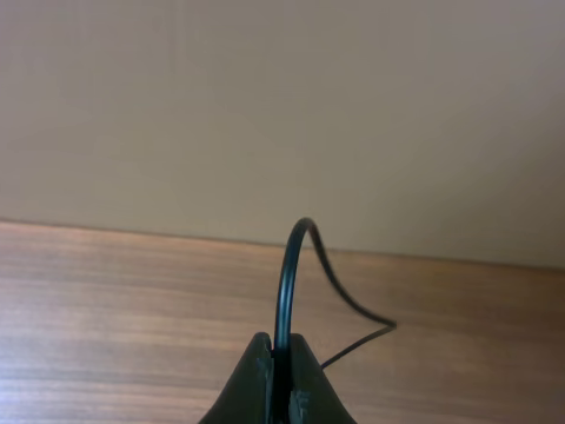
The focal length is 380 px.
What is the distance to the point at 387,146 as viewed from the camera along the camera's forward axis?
474 mm

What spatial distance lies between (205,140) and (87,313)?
0.287 meters

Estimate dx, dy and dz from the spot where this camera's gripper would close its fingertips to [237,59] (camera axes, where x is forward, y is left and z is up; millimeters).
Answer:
(294, 45, 191)

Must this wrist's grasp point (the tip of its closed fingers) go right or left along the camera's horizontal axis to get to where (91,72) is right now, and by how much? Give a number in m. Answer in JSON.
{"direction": "left", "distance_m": 0.203}

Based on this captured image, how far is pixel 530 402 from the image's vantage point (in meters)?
0.516

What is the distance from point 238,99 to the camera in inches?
16.77

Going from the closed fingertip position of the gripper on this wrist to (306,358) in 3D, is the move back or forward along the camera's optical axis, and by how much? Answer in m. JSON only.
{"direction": "back", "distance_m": 0.018}

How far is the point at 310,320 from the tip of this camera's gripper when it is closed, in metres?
0.477

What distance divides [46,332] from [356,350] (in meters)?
0.414

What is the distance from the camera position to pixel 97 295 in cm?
53.6

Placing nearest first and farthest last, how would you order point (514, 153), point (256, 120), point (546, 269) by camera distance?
point (256, 120) → point (514, 153) → point (546, 269)

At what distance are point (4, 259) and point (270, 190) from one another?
404mm

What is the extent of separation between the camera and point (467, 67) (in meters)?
0.392

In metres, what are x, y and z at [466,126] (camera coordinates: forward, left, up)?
(0.448, -0.217, 0.100)

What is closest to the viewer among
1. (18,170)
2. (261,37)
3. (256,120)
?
(261,37)

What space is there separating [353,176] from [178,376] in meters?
0.344

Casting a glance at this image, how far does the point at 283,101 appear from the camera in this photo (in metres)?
0.428

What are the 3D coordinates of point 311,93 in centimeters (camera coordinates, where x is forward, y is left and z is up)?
(41.9, -3.2, 13.0)

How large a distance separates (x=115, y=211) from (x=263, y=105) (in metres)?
0.300

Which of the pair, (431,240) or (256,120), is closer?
(256,120)

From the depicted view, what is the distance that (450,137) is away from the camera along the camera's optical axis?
461mm

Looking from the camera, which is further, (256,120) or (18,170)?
(18,170)

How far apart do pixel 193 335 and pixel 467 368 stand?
38.7 cm

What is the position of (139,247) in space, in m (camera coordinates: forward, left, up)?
(0.595, 0.224, -0.056)

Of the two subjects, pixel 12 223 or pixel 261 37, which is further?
pixel 12 223

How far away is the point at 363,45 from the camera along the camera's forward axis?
37.6 centimetres

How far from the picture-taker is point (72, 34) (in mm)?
371
